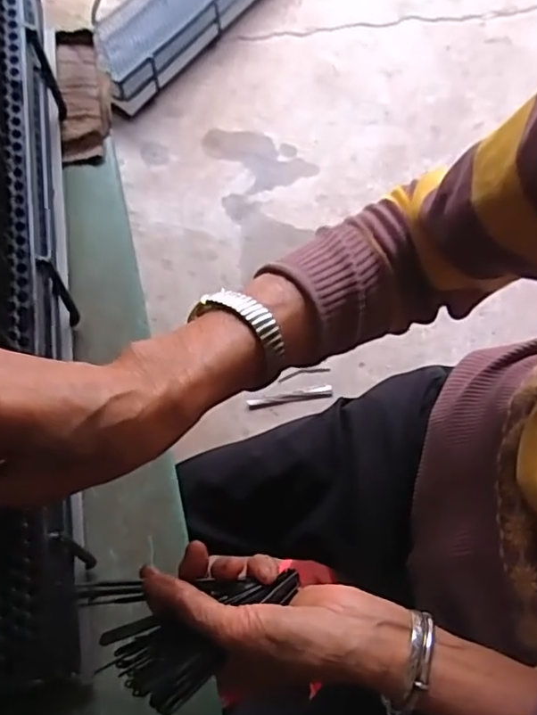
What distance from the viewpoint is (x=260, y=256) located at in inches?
56.21

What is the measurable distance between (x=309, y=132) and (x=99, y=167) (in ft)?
3.317

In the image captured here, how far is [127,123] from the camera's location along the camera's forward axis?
155.2 centimetres

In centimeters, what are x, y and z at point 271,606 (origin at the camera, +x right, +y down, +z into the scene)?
(0.1, 13.8, 29.0)

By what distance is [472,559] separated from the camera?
1.236ft

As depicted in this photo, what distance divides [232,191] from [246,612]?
1.265m

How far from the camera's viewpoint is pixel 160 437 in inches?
11.67

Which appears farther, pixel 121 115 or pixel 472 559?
pixel 121 115

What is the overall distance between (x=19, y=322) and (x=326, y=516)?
0.290 m

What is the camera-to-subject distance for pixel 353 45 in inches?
67.08

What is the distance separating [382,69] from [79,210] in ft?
4.082

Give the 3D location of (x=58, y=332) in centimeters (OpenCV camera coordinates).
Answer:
(-16.9, -0.4, 51.5)

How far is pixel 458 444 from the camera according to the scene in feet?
1.437

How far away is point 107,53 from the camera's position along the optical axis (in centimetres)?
154.4

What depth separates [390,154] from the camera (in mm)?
1542

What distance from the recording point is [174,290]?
1349mm

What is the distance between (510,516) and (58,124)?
538mm

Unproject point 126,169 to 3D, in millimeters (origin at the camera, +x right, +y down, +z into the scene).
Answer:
(-300, -347, 1489)

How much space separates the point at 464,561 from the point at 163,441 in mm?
231
